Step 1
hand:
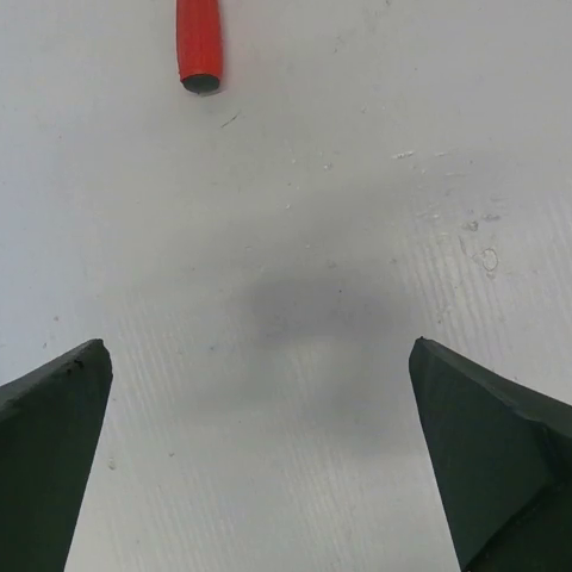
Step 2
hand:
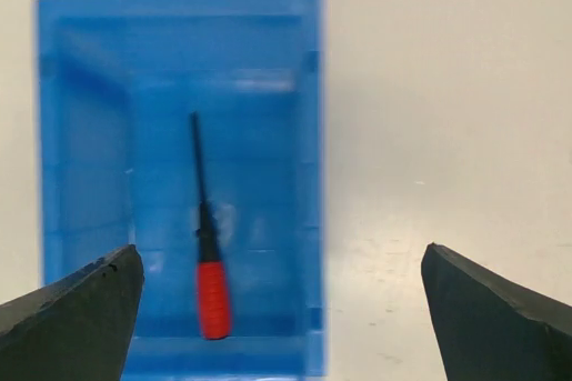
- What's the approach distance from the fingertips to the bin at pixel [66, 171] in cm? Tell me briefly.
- The bin at pixel [66, 171]: 10.1 centimeters.
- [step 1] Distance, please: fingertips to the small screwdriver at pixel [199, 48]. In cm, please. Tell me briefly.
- About 17.1 centimeters.
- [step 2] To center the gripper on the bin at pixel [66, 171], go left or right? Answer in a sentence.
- Pretty sure it's left.
